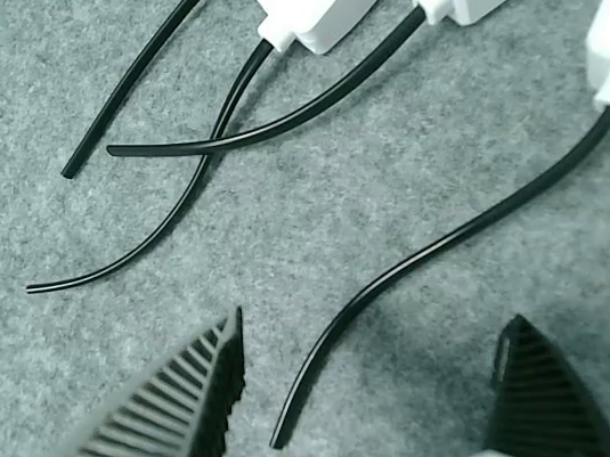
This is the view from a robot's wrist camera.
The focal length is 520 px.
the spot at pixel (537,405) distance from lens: 8.1 centimeters
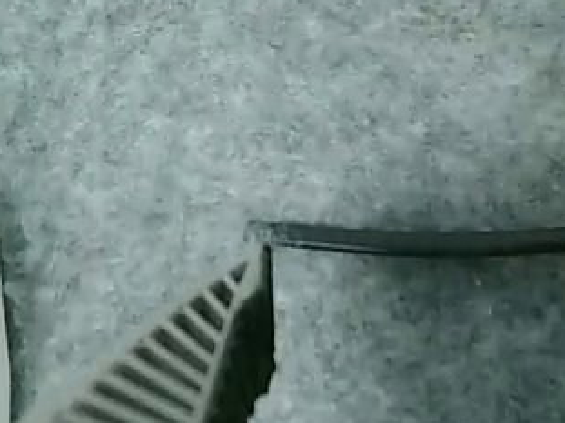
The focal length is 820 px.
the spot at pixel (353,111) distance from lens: 17.0 centimeters
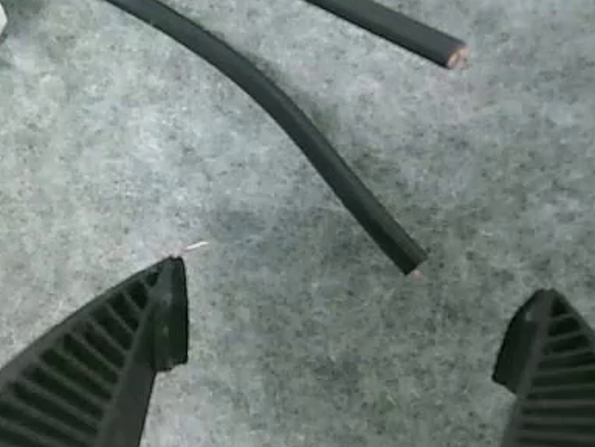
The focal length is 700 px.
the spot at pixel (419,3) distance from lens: 14.8 centimeters
